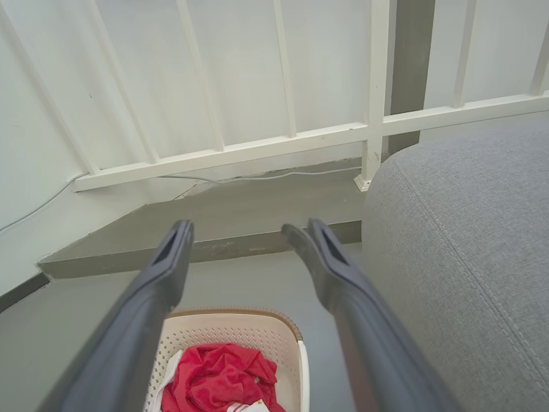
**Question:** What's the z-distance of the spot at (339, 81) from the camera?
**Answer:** I'd estimate 93.1 centimeters.

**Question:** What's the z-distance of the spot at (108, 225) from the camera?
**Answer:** I'd estimate 88.8 centimeters.

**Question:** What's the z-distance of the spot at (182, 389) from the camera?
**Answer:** I'd estimate 41.6 centimeters.

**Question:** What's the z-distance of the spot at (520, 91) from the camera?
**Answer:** I'd estimate 75.7 centimeters.

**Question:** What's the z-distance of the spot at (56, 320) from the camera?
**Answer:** I'd estimate 68.3 centimeters.

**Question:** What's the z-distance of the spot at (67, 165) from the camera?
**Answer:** I'd estimate 75.5 centimeters.

